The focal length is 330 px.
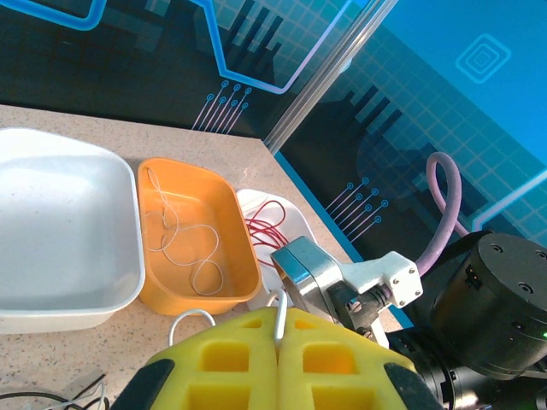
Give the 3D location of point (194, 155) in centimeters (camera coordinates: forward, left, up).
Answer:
(69.3, 16.4, 10.3)

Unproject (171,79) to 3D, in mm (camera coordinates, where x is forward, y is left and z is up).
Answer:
(629, 194, 237)

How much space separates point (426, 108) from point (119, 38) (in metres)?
0.62

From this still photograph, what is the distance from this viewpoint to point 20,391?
28.8 cm

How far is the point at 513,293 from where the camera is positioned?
15.5 cm

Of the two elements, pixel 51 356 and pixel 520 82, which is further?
pixel 520 82

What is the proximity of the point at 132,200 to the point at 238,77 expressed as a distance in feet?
1.36

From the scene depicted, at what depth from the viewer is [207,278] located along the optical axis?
488 mm

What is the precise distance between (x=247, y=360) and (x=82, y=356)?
0.35 metres

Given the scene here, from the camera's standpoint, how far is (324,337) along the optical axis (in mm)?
72

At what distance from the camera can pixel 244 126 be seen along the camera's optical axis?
34.26 inches

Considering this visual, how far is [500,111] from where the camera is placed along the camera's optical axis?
64.5 cm

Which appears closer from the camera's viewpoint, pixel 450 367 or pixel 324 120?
pixel 450 367

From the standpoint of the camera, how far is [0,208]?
0.38 metres

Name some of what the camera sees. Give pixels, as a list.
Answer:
- white cable (281, 308)
- red cable (267, 229)

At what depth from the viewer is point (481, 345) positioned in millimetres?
172

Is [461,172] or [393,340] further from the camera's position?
[461,172]

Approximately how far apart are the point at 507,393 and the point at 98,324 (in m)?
0.36
